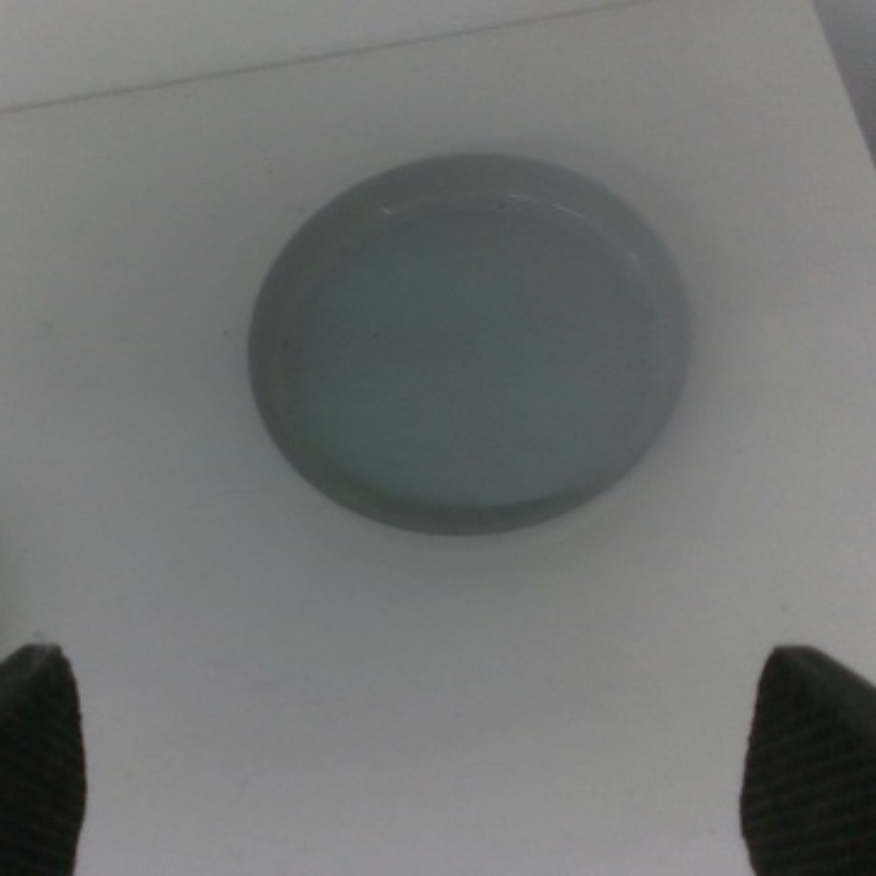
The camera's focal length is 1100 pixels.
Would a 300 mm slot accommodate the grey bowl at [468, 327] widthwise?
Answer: Yes
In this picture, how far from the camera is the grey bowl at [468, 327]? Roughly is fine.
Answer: 0.49 m
